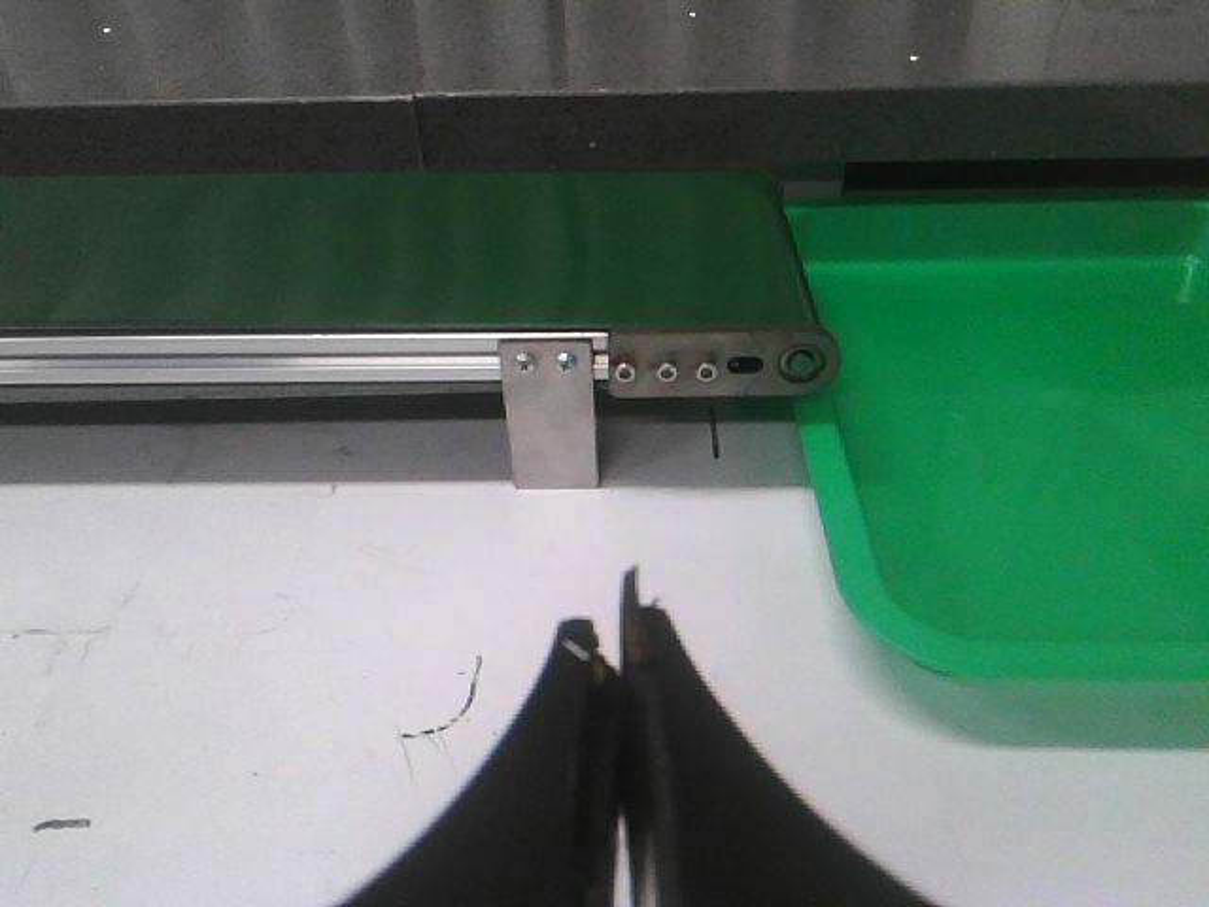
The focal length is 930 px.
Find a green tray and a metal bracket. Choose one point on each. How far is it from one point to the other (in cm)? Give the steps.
Green tray: at (1005, 439), depth ≈ 38.2 cm
Metal bracket: at (543, 373), depth ≈ 33.5 cm
Gap across the image ≈ 18.8 cm
Depth gap = 38.2 - 33.5 = 4.7 cm
Distance = √(gap across the image² + depth gap²) = √(18.8² + 4.7²) = 19.4 cm
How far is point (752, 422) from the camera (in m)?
0.397
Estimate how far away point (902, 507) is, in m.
0.350
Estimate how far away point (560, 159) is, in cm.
49.2
